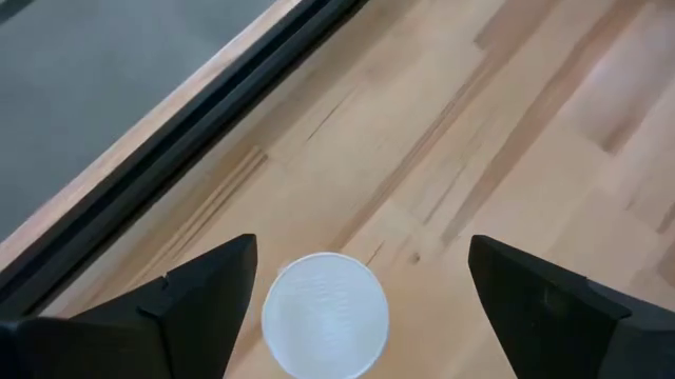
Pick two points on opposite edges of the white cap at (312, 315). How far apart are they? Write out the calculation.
True span ≈ 4.4 cm
Edges: (262, 315), (388, 315)
Span in pixels = 388 - 262 = 126 px
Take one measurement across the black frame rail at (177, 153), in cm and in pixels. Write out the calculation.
True span ≈ 2.6 cm
Edges: (158, 131), (190, 167)
Span in pixels = √((190 - 158)² + (167 - 131)²) = 48 px
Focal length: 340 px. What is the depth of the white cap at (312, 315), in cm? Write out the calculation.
Depth = focal length · true span / span in pixels = 340 · 4.4 / 126 = 11.9 cm
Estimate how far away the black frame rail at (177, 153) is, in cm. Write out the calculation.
Depth = focal length · true span / span in pixels = 340 · 2.6 / 48 = 18.4 cm
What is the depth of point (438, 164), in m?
0.202
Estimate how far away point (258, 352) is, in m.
0.176
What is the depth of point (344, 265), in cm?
12.2
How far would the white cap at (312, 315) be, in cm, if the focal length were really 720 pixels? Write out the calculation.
Depth = focal length · true span / span in pixels = 720 · 4.4 / 126 = 25.1 cm
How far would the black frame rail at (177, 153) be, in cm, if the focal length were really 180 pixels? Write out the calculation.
Depth = focal length · true span / span in pixels = 180 · 2.6 / 48 = 9.8 cm
